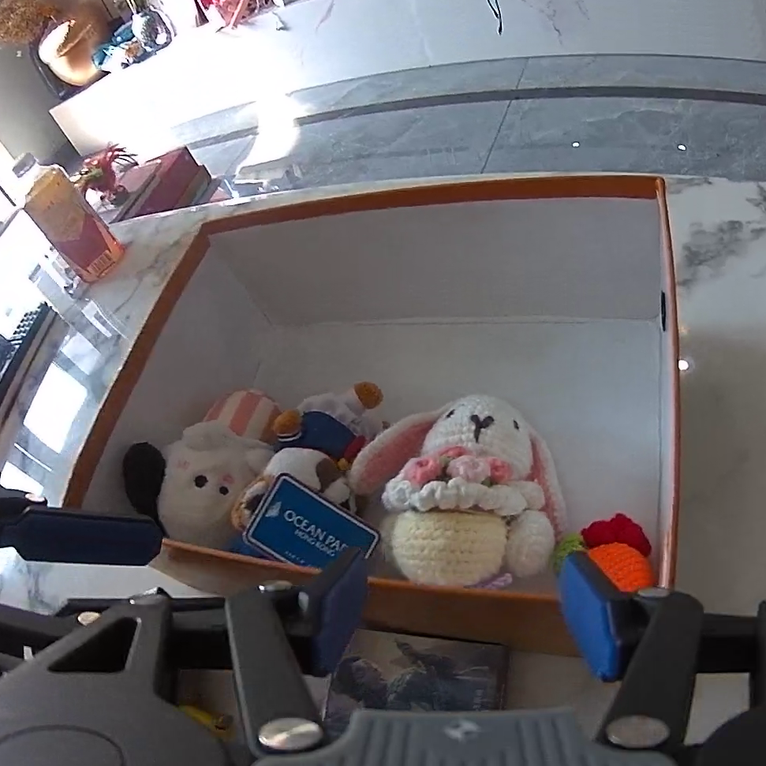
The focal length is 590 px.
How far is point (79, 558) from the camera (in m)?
0.16
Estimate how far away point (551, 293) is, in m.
0.36
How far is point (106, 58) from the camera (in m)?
1.65
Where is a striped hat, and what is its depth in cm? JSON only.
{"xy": [245, 412], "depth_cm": 34.0}
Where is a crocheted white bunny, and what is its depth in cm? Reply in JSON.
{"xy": [465, 473], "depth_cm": 25.5}
